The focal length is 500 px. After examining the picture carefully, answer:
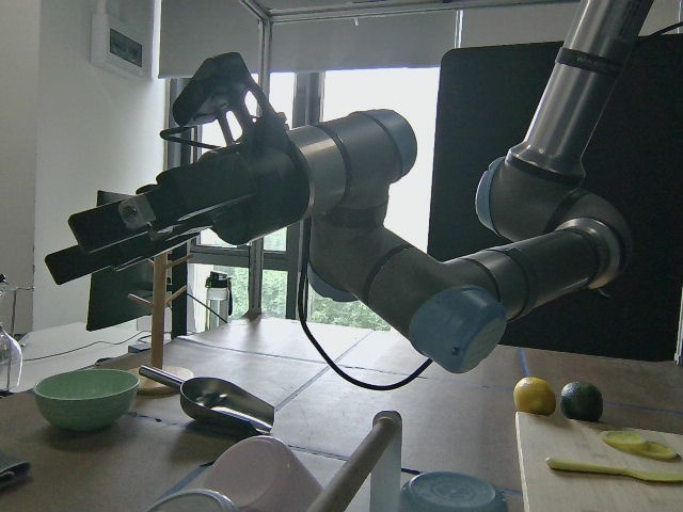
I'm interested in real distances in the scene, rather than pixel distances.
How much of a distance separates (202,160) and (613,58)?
1.735 ft

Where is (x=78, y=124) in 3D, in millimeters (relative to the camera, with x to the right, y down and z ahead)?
(-1351, -688, 2538)

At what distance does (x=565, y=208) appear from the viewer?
63.6 cm

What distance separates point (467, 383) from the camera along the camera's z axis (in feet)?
3.262

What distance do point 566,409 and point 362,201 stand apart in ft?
1.937

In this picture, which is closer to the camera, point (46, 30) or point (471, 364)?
point (471, 364)

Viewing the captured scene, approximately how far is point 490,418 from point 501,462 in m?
0.157

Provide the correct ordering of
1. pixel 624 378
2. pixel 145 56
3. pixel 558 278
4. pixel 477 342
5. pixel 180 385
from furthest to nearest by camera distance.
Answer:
pixel 145 56
pixel 624 378
pixel 180 385
pixel 558 278
pixel 477 342

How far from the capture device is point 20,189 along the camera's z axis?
231.0 cm

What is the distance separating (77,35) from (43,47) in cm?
25.1

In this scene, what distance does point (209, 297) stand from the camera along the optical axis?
1.549 meters

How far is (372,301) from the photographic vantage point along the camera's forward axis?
0.442m

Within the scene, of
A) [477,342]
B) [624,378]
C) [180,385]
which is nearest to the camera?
[477,342]

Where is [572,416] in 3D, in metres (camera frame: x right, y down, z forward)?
(0.374, 0.257, 0.800)

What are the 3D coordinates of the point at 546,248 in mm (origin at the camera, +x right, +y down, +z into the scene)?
(210, -10, 508)

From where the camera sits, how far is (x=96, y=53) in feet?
8.569

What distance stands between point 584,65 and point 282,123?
0.422 metres

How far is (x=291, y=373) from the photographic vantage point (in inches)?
38.82

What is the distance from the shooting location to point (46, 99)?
7.668 feet

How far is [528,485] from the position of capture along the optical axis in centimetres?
56.6

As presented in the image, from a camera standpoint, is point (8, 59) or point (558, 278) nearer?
point (558, 278)

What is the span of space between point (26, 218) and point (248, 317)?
1.481 metres

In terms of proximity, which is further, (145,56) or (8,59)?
(145,56)
